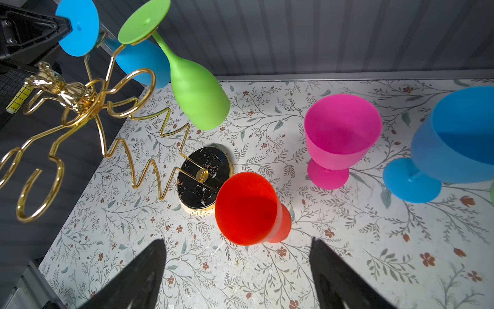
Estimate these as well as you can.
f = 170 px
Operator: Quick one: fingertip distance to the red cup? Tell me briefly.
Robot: I estimate 178 millimeters.
